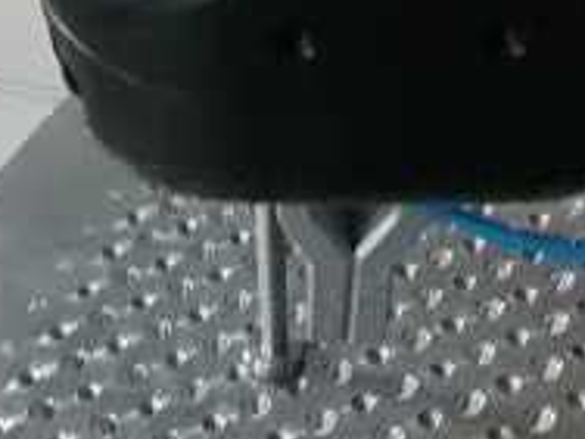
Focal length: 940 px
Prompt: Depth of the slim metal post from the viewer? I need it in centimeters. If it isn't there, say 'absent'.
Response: Roughly 26.7 centimetres.

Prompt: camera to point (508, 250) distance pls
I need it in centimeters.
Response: Roughly 33.0 centimetres.

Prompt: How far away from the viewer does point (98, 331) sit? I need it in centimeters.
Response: Roughly 30.0 centimetres.

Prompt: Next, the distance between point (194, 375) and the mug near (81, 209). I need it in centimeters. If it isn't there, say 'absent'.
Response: absent

